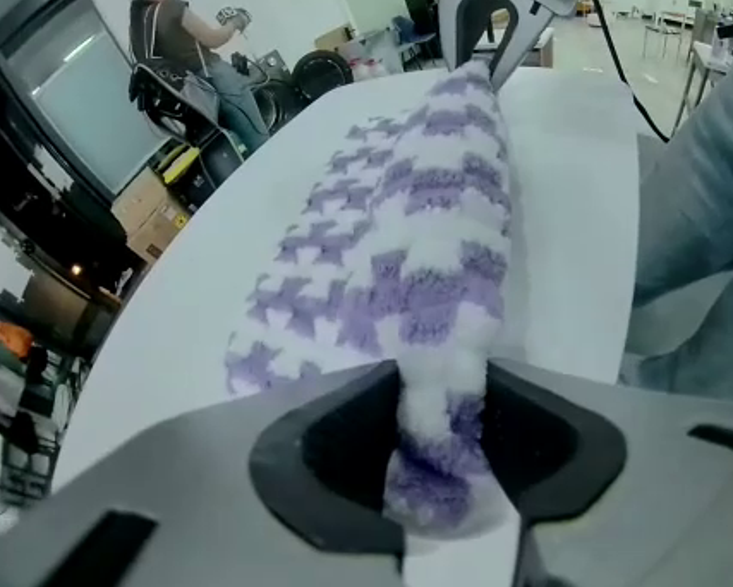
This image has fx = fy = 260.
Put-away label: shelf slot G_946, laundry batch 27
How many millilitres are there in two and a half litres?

Two and a half litres is 2,500 millilitres.

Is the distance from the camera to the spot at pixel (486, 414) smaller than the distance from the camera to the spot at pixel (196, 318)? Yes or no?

Yes

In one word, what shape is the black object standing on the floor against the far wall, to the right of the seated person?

Round

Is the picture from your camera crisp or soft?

It is rather soft, with fine details blurred.

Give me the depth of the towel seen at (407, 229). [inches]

4.5 inches

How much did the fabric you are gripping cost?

I can't tell its price from a photo.

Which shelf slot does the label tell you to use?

Slot G_946

